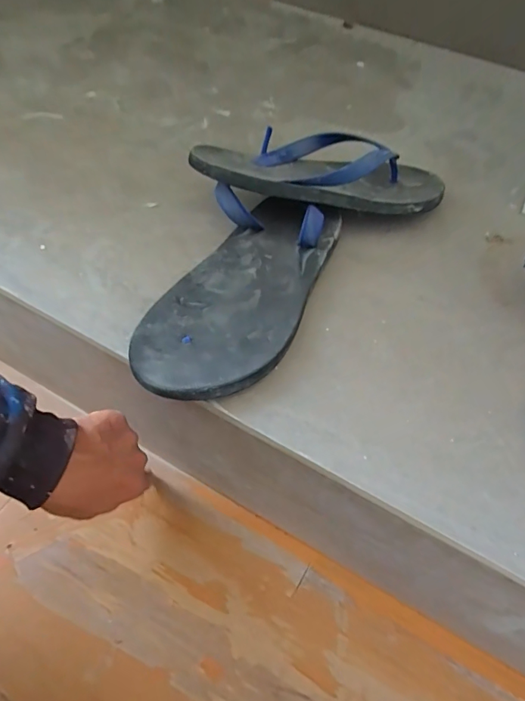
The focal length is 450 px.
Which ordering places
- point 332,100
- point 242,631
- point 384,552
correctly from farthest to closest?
point 332,100 → point 242,631 → point 384,552

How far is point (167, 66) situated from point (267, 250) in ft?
1.513

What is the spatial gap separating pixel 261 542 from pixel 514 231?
0.441m

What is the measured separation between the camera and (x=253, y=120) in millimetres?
643

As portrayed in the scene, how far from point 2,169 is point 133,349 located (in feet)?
1.097

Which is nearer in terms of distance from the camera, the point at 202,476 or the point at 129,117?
the point at 202,476

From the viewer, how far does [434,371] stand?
1.242 ft

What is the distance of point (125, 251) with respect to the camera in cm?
44.8

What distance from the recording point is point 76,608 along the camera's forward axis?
1.330ft

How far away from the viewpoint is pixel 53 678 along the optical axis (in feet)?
1.209

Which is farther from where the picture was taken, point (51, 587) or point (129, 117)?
point (129, 117)

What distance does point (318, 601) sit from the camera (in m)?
0.421

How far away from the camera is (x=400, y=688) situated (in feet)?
1.242

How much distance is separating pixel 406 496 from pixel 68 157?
518 mm

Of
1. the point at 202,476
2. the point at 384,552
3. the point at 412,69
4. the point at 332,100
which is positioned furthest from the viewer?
the point at 412,69

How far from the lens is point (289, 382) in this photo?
36.0cm

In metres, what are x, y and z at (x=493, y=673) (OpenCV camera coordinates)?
(0.210, 0.294, 0.387)

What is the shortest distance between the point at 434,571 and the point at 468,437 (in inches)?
4.26

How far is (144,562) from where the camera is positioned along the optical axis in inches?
17.08

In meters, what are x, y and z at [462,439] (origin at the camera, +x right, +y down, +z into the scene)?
(0.153, 0.069, 0.338)

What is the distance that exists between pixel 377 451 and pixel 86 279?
0.298 m

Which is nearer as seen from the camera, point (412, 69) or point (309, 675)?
point (309, 675)

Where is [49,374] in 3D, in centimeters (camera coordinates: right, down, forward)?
(-23.4, 2.7, 48.9)
